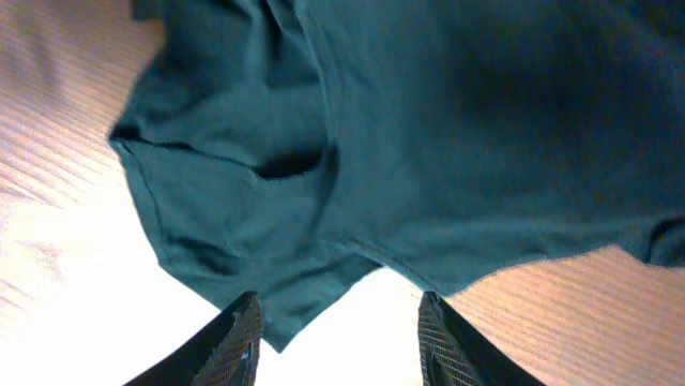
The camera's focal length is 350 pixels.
**Question:** how far should the hand go to the side and up or down to be in front of the black cloth at pixel (436, 138)
(a) 52 millimeters left / 19 millimeters up
(b) 52 millimeters right / 19 millimeters up
**Answer:** (b)

**Question:** Give me the range from the camera to the black cloth at pixel (436, 138).
(a) 401 millimeters
(b) 855 millimeters
(c) 1821 millimeters
(d) 188 millimeters
**Answer:** (d)

